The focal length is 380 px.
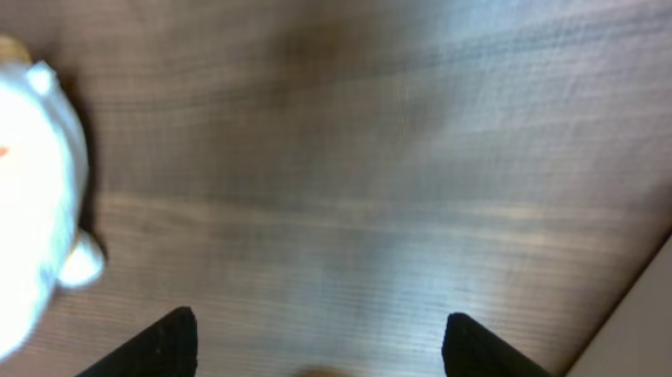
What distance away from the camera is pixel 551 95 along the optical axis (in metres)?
0.126

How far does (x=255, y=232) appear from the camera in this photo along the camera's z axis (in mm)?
157

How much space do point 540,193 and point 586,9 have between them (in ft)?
0.196

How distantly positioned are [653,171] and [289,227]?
130 mm

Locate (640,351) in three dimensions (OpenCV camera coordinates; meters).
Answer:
(0.102, 0.055, 0.130)

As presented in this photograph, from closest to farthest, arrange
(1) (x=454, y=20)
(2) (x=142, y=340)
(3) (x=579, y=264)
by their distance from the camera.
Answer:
(2) (x=142, y=340), (1) (x=454, y=20), (3) (x=579, y=264)

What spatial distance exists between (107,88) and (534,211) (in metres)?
0.166

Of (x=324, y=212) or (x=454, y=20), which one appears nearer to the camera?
(x=454, y=20)

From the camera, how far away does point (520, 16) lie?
4.67 inches

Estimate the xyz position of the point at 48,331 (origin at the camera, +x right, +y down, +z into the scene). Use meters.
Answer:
(-0.152, 0.076, 0.194)

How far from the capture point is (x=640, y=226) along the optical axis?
0.453 ft

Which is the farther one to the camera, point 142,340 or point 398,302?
point 398,302

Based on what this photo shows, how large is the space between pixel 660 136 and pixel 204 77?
0.155 m

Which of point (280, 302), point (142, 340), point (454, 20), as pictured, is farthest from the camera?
point (280, 302)

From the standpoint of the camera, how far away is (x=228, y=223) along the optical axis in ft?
0.515

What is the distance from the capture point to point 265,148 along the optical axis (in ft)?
0.470

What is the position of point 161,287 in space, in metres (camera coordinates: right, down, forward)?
(-0.082, 0.046, 0.174)

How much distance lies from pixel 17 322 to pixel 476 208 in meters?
0.182

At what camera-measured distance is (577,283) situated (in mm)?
149

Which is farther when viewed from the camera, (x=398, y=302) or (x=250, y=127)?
(x=398, y=302)

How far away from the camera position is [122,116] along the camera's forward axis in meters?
0.145

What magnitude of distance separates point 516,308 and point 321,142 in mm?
104

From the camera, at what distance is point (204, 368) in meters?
0.190
